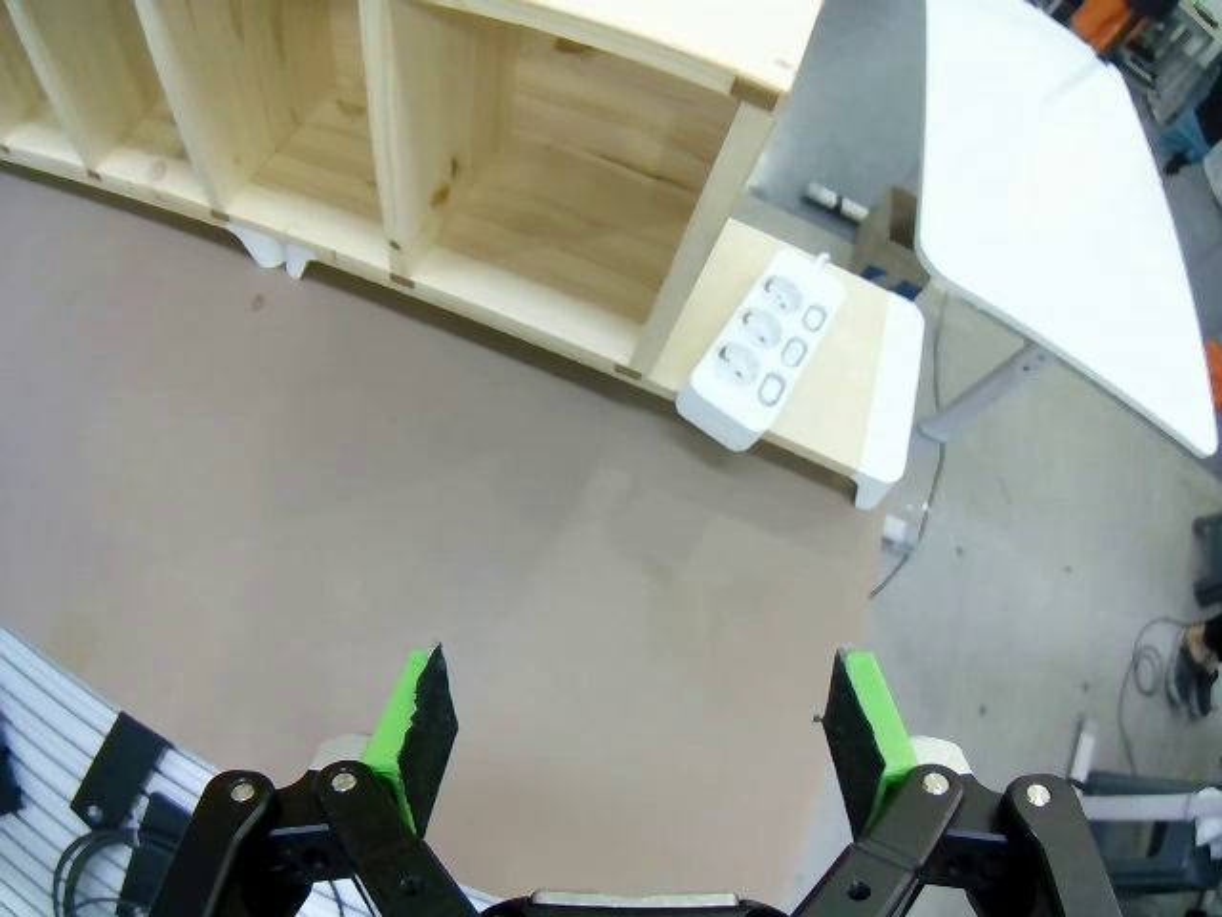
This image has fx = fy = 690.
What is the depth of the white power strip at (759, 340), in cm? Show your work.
Real span ≈ 6.9 cm
Opposite edges: (729, 320), (804, 369)
Span in the image = √((804 − 729)² + (369 − 320)²) = 90 px
Distance = focal length × real span / span in the image = 690 × 6.9 / 90 = 52.9 cm
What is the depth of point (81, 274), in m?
0.523
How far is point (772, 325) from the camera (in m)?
0.526
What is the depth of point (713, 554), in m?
0.549
